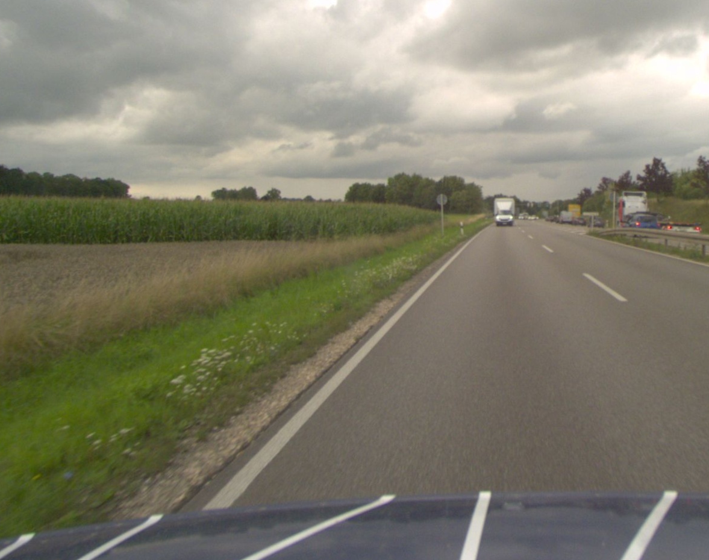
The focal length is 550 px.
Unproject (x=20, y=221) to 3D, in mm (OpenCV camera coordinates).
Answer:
(-14054, -2776, 28319)

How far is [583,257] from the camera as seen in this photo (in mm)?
17864

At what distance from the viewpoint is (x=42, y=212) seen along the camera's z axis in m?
29.1

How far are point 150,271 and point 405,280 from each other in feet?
19.5

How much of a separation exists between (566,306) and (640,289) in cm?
254

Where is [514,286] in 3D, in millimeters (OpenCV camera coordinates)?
(3525, 185, 11544)

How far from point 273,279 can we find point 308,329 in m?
5.90

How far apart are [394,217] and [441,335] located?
2720cm

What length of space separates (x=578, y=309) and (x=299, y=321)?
4498mm

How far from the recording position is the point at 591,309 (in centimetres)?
863

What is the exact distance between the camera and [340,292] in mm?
11422

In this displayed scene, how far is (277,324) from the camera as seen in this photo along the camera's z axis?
902cm

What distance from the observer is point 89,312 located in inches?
358

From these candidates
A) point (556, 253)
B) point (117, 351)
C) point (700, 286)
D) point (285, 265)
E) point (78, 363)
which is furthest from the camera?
point (556, 253)

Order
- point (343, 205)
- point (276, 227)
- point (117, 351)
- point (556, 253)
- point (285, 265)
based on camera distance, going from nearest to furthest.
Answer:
point (117, 351) < point (285, 265) < point (556, 253) < point (276, 227) < point (343, 205)

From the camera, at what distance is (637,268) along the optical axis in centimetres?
1410

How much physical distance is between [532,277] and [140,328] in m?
8.48

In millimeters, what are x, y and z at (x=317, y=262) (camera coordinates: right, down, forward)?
(-886, -553, 16889)

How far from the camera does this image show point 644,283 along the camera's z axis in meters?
11.2

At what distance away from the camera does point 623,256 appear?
18.0 m

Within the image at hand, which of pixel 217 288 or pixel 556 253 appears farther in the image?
pixel 556 253

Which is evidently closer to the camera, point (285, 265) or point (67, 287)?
point (67, 287)

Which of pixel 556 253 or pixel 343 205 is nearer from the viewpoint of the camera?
pixel 556 253
